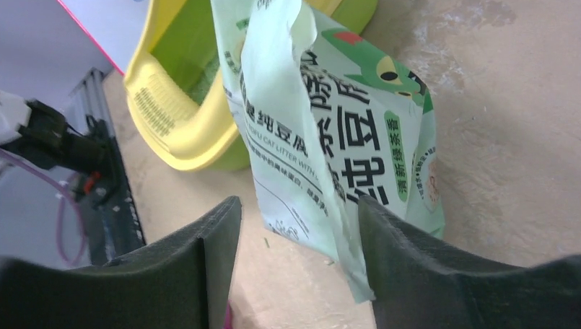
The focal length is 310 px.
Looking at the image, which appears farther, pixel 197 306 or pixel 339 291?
pixel 339 291

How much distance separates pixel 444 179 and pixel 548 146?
0.084 metres

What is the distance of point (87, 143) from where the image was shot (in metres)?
0.570

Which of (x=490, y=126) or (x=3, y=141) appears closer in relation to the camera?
(x=490, y=126)

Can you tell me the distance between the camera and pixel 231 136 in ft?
1.052

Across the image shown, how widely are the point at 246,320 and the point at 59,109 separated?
0.765 meters

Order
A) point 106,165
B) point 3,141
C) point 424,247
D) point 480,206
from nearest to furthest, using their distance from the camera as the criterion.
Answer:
point 424,247
point 480,206
point 3,141
point 106,165

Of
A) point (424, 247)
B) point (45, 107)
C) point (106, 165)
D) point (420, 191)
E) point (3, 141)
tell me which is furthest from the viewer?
point (106, 165)

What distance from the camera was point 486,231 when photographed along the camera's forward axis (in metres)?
0.254

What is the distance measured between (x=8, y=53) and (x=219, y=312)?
851 millimetres

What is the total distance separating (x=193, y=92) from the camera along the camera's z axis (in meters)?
0.526

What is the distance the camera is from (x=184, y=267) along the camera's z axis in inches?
3.01

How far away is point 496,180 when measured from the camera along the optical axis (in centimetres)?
26.3

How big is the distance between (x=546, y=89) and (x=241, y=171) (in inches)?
13.28

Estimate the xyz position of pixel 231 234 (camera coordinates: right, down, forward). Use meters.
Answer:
(-0.023, 0.028, 0.124)

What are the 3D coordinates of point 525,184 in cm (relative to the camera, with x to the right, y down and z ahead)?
(19.6, 1.6, 25.0)

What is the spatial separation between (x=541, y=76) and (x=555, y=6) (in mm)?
75

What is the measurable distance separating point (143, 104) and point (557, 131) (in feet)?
1.493

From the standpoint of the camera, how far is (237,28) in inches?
9.44

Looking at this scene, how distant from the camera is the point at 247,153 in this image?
37.4cm

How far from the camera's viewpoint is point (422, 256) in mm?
74

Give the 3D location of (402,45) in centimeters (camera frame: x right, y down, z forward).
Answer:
(12.9, -13.8, 35.6)

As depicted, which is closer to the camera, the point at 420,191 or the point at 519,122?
the point at 420,191
